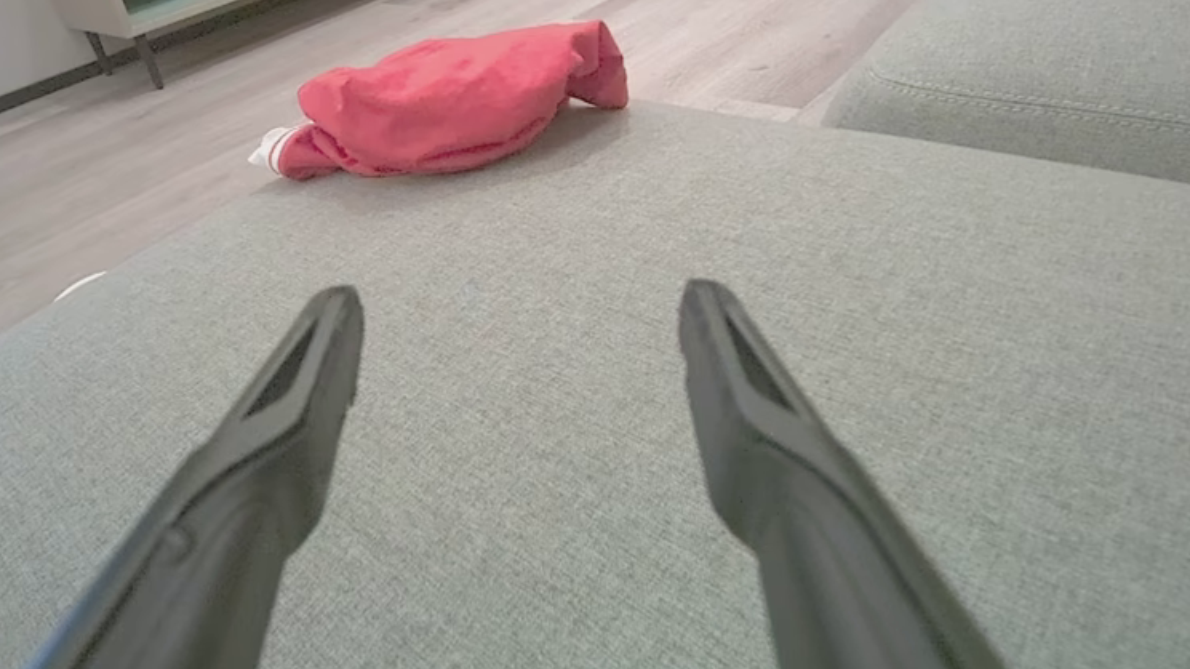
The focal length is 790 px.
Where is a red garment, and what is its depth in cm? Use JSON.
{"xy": [455, 100], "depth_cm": 41.5}
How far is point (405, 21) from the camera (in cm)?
215.5
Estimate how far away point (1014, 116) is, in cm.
49.9
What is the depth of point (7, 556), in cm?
27.3
